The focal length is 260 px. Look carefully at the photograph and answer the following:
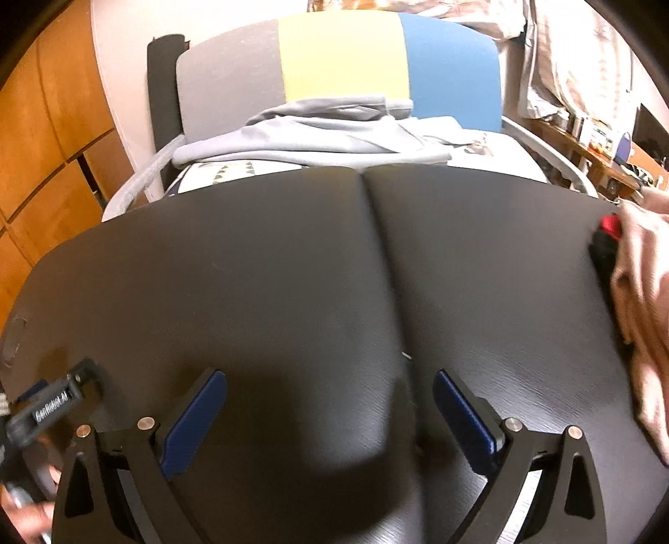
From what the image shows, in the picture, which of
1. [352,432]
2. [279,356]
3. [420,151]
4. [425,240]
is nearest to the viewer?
[352,432]

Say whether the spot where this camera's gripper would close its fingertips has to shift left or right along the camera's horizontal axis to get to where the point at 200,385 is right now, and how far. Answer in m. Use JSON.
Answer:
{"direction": "left", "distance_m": 0.054}

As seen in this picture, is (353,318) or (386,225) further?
(386,225)

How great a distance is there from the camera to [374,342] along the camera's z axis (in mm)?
149

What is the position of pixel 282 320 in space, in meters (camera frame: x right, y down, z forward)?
(-0.030, 0.019, 0.165)

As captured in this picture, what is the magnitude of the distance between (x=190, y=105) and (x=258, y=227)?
79.7 centimetres

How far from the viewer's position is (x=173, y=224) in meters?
0.26

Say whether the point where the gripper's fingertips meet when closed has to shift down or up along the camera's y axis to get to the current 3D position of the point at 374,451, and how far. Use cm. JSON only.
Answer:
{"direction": "down", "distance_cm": 4.3}

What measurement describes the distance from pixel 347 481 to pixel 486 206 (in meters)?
0.27

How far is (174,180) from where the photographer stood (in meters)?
0.67

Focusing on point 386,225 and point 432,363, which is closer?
point 432,363

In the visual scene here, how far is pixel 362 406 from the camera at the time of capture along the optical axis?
0.13 meters

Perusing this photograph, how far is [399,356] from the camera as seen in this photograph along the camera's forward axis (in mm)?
142

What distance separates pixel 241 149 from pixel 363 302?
0.58 m

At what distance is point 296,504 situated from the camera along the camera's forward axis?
94 mm

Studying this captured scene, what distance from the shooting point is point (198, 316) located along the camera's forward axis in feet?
0.57

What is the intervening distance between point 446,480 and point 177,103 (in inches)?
45.02

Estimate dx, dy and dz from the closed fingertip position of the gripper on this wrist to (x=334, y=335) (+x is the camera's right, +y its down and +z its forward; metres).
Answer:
(0.002, -0.010, 0.025)

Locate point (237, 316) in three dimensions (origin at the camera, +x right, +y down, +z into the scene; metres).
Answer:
(-0.063, 0.017, 0.170)

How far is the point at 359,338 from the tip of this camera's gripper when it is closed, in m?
0.03

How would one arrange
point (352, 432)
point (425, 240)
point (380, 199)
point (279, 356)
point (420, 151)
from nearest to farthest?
point (352, 432) < point (279, 356) < point (425, 240) < point (380, 199) < point (420, 151)

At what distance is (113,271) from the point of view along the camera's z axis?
224mm

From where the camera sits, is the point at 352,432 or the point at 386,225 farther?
the point at 386,225

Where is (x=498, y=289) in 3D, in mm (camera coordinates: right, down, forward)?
(125, -1, 161)

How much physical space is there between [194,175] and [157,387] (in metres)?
0.59

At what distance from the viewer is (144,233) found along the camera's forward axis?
10.25 inches
